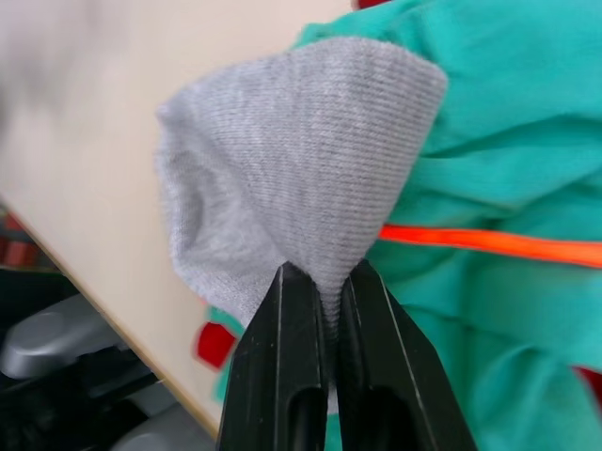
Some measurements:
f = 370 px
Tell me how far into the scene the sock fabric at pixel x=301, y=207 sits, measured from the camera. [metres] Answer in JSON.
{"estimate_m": 0.072}

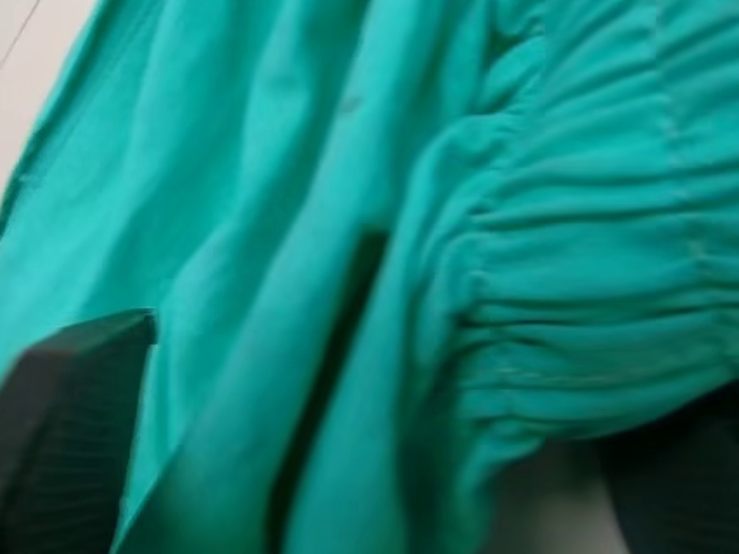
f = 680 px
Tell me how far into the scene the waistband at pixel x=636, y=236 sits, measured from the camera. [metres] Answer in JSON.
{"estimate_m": 0.064}

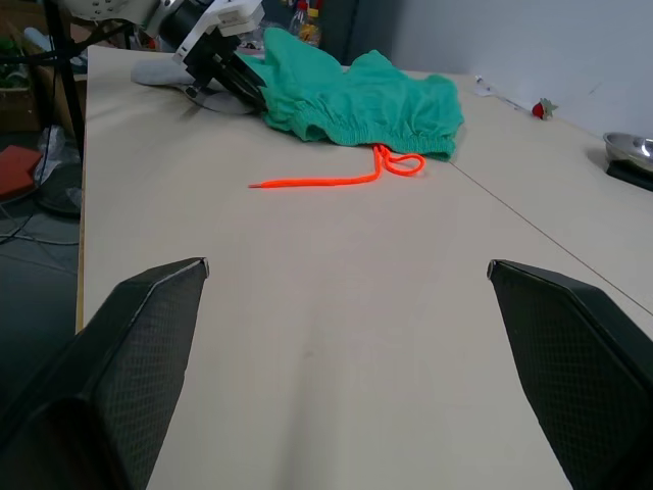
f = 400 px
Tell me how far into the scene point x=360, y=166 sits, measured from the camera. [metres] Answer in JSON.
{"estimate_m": 0.423}

